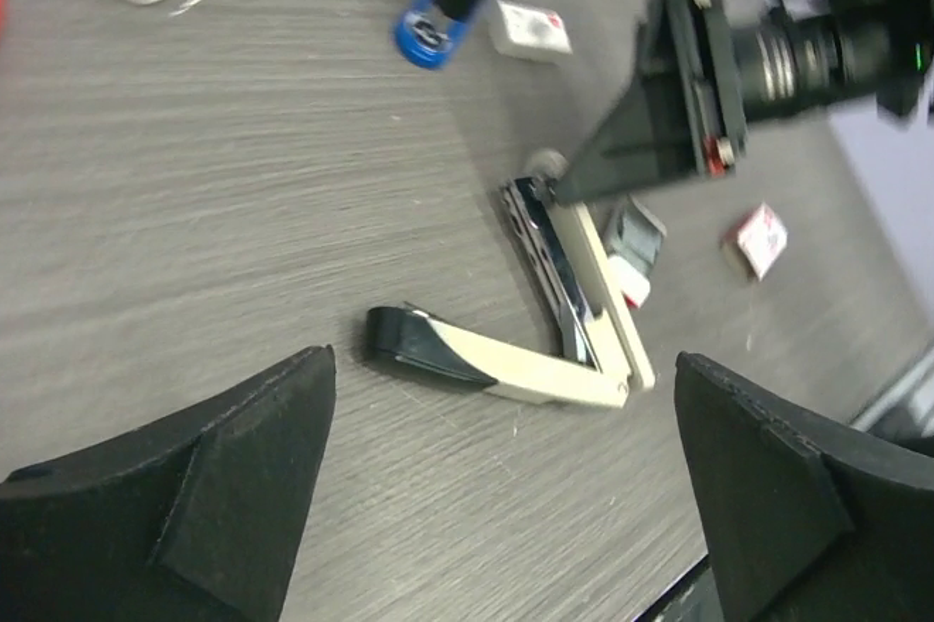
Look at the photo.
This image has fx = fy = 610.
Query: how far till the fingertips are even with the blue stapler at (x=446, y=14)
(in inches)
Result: 10.0 inches
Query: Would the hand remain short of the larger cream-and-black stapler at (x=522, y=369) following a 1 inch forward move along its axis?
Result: Yes
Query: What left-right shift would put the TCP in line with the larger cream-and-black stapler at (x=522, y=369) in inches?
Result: Right by 0.3 inches
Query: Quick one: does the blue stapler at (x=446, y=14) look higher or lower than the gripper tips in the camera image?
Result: Higher
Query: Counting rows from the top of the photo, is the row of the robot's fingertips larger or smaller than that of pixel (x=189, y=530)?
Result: Smaller
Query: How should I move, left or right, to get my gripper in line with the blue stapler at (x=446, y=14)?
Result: Left
